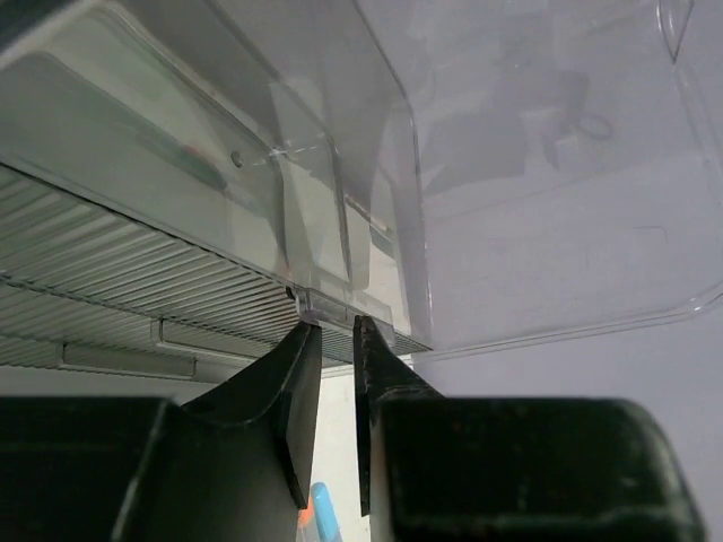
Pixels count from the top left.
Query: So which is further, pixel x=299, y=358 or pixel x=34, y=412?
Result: Between pixel x=299, y=358 and pixel x=34, y=412, the one lying at greater depth is pixel x=299, y=358.
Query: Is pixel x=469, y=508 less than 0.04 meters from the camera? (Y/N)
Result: Y
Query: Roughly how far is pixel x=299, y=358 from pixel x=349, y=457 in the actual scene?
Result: Pixel x=299, y=358 and pixel x=349, y=457 sit about 0.404 meters from each other.
